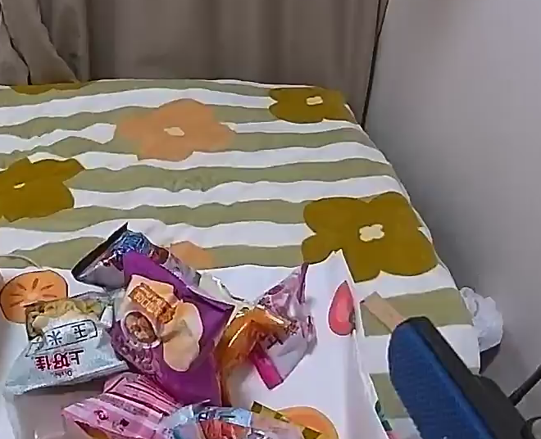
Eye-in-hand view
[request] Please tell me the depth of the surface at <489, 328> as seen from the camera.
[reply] 93cm, roughly.
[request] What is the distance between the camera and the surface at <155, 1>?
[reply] About 135cm from the camera.
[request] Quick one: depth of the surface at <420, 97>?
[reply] Depth: 127cm.
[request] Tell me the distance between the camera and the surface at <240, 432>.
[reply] Close to 30cm.
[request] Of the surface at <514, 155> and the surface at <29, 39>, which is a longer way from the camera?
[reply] The surface at <29, 39> is further.
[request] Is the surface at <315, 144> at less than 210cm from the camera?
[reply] yes
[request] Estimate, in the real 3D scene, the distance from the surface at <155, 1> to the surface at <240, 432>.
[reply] Estimated: 134cm.
